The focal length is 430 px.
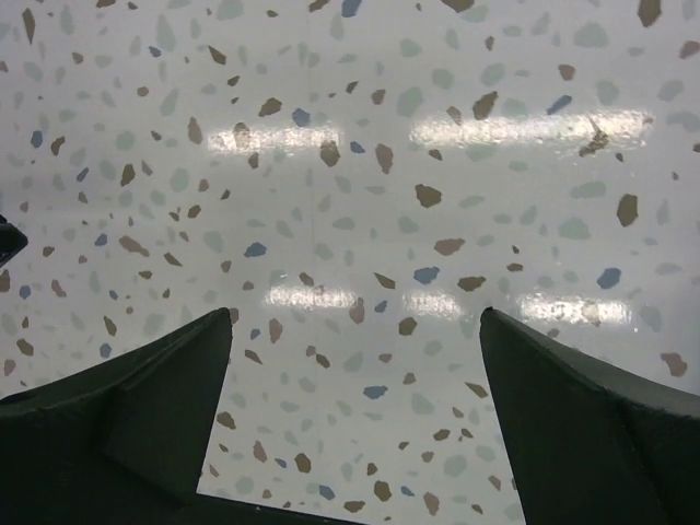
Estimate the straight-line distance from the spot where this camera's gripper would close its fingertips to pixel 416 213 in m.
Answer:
0.173

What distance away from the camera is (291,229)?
331 mm

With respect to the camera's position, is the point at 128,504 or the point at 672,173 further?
the point at 672,173

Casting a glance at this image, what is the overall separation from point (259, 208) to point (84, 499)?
0.915 ft

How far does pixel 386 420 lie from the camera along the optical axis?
13.49 inches

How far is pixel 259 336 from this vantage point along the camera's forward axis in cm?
35.6

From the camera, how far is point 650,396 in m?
0.075

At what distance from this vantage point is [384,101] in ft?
0.977

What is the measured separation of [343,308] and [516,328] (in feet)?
0.719

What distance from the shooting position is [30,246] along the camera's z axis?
39.6 cm

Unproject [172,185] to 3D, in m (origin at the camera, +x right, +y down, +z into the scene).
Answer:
(-0.152, -0.068, 0.349)

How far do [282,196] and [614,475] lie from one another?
0.290 m

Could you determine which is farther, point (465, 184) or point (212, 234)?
point (212, 234)

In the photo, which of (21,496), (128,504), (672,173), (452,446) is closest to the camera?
(21,496)

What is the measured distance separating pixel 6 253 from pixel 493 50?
30.1 cm

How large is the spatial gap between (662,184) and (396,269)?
0.179 meters

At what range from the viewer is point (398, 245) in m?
0.314

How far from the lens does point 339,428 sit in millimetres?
354

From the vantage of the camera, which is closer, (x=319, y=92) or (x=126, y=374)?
(x=126, y=374)

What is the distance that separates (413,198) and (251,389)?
0.211m

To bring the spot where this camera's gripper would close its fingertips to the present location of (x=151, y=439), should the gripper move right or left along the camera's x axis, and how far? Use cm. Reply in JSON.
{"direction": "left", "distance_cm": 4.4}

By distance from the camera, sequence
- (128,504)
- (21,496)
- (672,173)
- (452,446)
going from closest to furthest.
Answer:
(21,496) < (128,504) < (672,173) < (452,446)

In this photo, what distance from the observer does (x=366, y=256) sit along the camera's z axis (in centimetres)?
32.1

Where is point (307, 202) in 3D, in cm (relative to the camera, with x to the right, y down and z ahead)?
(-3.8, -5.0, 32.4)

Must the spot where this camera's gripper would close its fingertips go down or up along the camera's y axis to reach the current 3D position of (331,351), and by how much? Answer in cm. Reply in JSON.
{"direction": "down", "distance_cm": 4.8}

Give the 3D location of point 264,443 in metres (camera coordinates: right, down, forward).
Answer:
(-0.083, 0.152, 0.375)

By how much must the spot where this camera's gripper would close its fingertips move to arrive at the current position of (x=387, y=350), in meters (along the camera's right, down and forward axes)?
(0.024, 0.045, 0.182)
